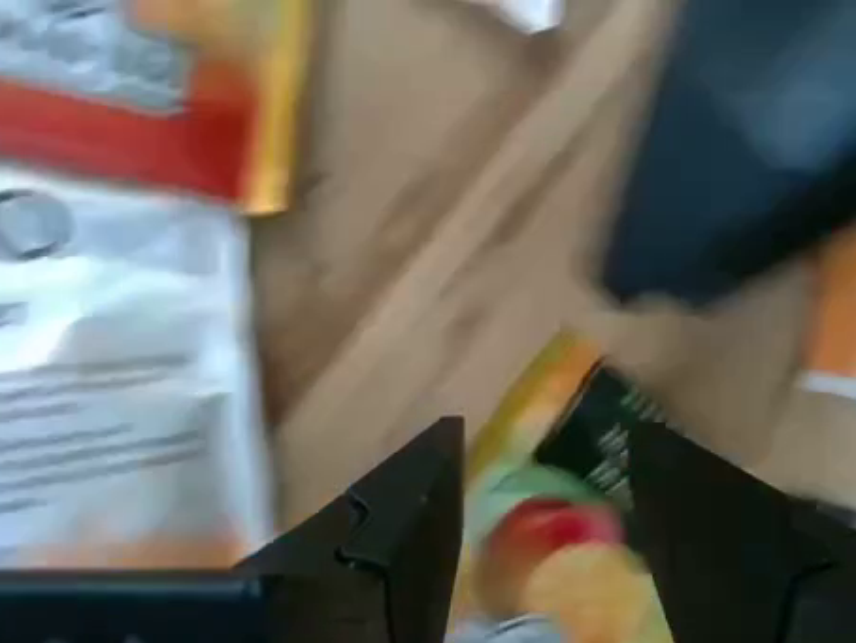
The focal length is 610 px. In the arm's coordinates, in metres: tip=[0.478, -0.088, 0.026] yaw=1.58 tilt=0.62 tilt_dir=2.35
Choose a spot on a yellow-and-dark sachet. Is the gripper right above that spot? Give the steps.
Yellow-and-dark sachet: at (560, 519)
Where the gripper would land: (529, 445)
Gap right in the image ≈ 0.006 m
Gap up in the image ≈ -0.014 m
Image right, in the arm's axes = (cos(yaw), sin(yaw)) = (cos(1.58), sin(1.58)) = (-0.009, 1.000)
Image up, in the arm's axes = (-sin(yaw), cos(yaw)) = (-1.000, -0.009)
Move = gap right × image right + gap up × image up = 0.006 × (-0.009, 1.000) + (-0.014) × (-1.000, -0.009) = (0.014, 0.006) m
Goal = tip + move = (0.478, -0.088) + (0.014, 0.006) = (0.492, -0.082) m
Distance to move = √(0.014² + 0.006²) = 0.015 m
Lined up (within 0.02 m)? 0.015 < 0.02, so yes
